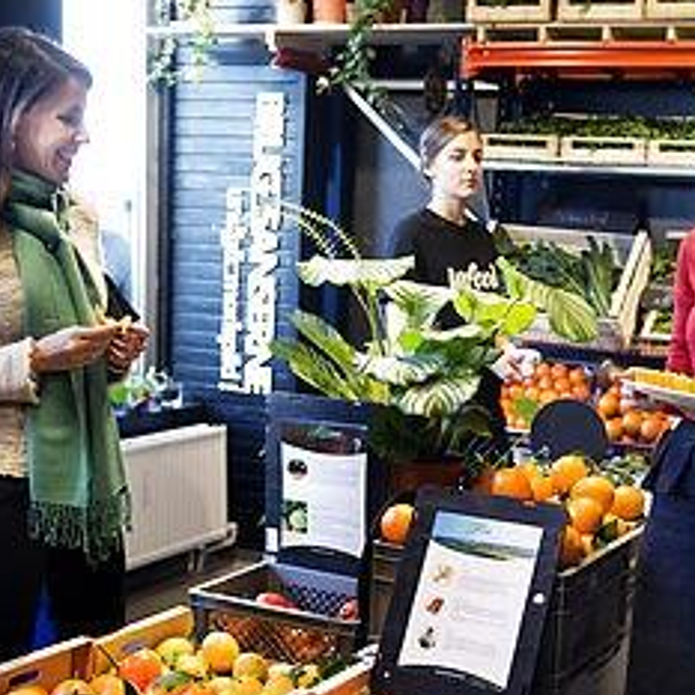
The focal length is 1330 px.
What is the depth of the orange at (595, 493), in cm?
233.0
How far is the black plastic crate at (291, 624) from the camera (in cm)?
230.5
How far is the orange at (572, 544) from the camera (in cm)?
208.2
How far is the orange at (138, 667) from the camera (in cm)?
214.5
